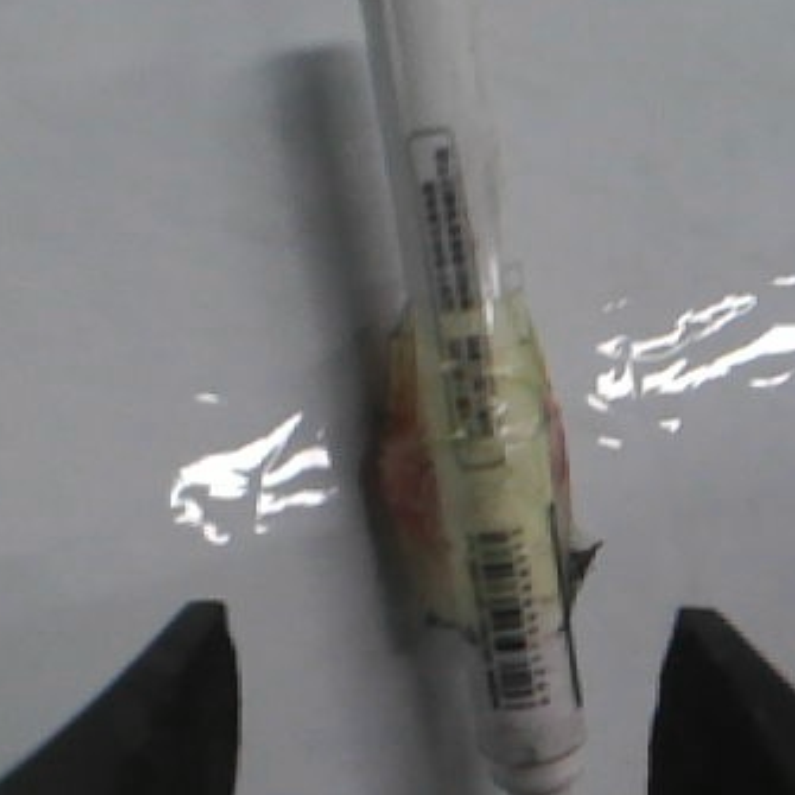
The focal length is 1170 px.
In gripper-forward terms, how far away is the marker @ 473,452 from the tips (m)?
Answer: 0.043 meters from the fingertips.
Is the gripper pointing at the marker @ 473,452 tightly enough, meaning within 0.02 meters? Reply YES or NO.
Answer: YES
